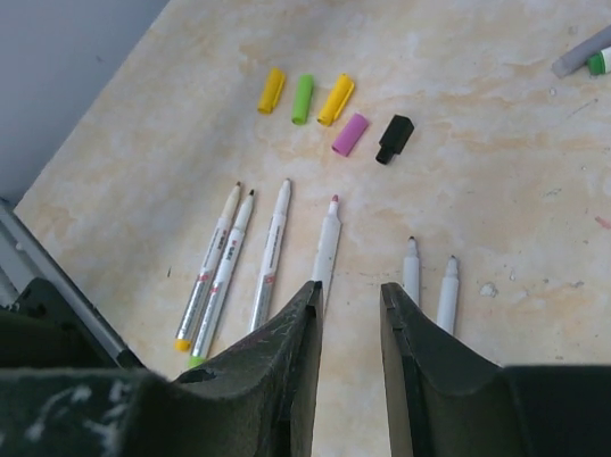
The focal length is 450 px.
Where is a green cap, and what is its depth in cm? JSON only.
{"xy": [304, 91], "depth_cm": 35.1}
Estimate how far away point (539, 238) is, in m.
0.238
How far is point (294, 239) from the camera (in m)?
0.308
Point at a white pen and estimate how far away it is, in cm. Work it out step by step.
Position in the image: (188, 324)
Edge pixels: (179, 350), (237, 182)
Size in the image = sqrt((237 - 179)**2 + (350 - 182)**2) = 178 px
Physical size ~ 13.0 cm
Distance from the camera = focal length * physical size / size in the image = 450 * 13.0 / 178 = 32.9 cm
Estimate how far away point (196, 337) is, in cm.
30.2
